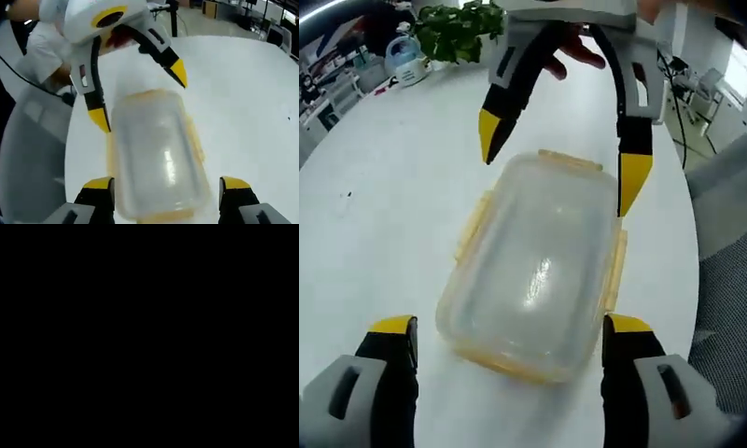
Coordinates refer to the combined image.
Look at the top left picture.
Operator: Tell which is farther away: the container seen at (x=155, y=151) or the point at (x=166, y=91).
Robot: the point at (x=166, y=91)
Operator: Tell which is farther away: the point at (x=88, y=29) or the point at (x=117, y=202).
Robot: the point at (x=117, y=202)
Operator: Tell which is farther away: the point at (x=100, y=42) or the point at (x=187, y=59).
Robot: the point at (x=187, y=59)
Operator: Tell which is farther away: the point at (x=227, y=128) or the point at (x=250, y=192).
Robot: the point at (x=227, y=128)
